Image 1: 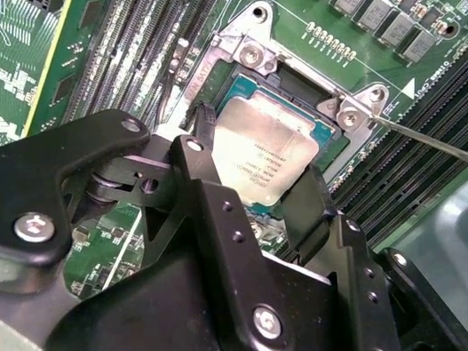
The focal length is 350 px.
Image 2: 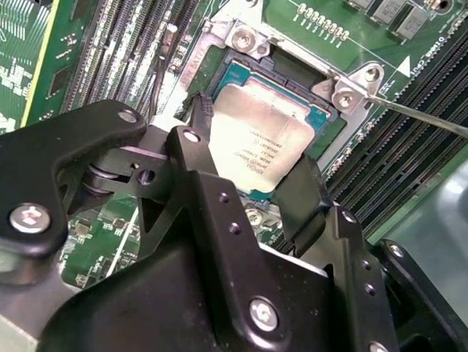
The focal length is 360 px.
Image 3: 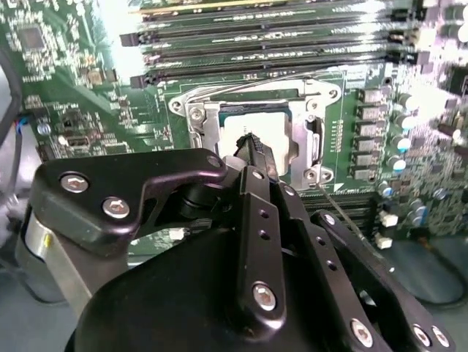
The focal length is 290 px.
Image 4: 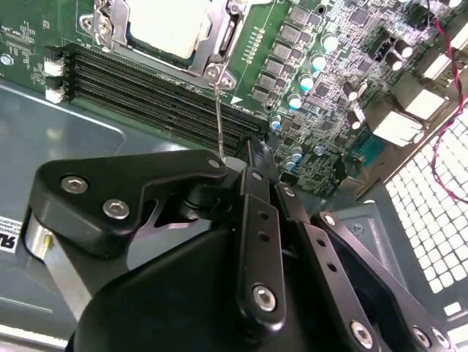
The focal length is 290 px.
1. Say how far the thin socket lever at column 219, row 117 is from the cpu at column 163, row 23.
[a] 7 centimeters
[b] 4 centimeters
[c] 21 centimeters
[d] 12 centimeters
a
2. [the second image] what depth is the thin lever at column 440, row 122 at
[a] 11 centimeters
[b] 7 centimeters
a
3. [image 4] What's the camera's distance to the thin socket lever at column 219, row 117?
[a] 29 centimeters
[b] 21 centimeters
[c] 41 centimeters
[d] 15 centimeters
b
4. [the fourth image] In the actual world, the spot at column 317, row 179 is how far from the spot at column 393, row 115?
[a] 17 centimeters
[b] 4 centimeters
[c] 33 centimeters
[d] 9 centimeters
d
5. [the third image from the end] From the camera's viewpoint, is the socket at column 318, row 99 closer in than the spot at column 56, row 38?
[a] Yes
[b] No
b
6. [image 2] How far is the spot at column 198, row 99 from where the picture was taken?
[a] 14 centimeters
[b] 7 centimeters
a
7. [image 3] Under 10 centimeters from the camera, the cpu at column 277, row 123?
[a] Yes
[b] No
b
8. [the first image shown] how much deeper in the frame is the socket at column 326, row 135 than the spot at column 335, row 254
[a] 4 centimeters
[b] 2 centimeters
a
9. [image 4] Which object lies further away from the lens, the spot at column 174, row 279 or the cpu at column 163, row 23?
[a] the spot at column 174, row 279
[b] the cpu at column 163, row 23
b
